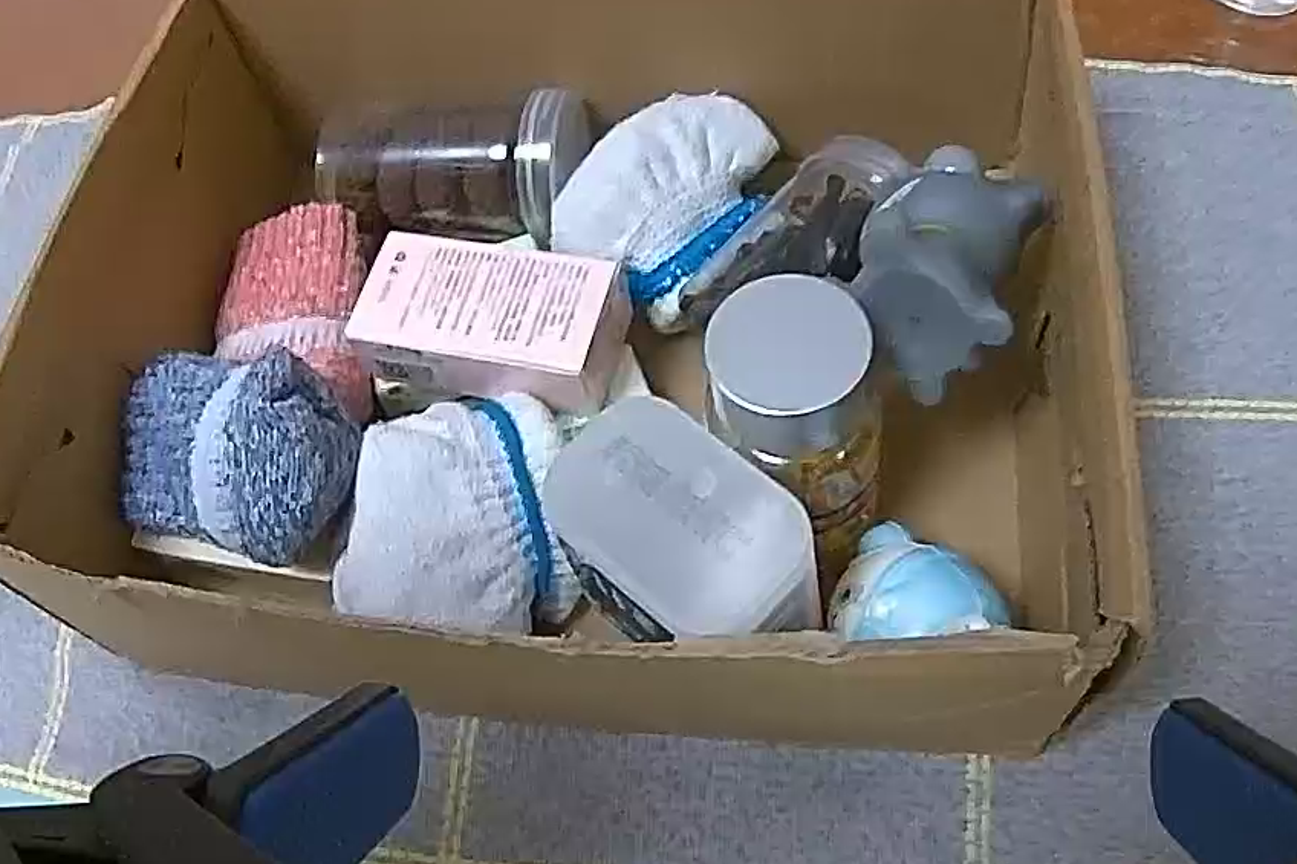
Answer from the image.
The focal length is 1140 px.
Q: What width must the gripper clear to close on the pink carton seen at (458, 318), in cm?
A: 5 centimeters.
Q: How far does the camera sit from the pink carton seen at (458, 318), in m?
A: 0.33 meters.
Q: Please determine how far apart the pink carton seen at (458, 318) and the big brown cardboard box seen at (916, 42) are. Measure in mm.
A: 171 millimeters.
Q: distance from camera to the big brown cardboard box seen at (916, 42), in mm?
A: 356 millimeters.
